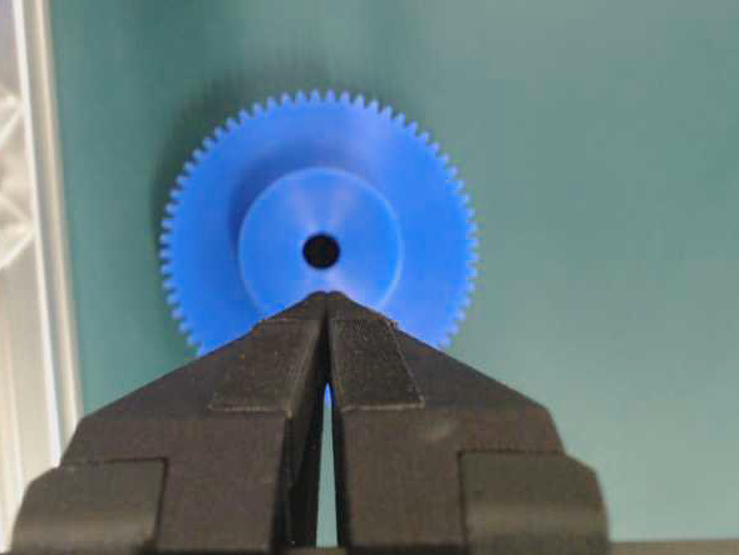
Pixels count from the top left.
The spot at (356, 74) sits 0.271 m from the camera.
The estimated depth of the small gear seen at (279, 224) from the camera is 0.248 m.
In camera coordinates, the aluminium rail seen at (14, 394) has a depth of 0.239 m.
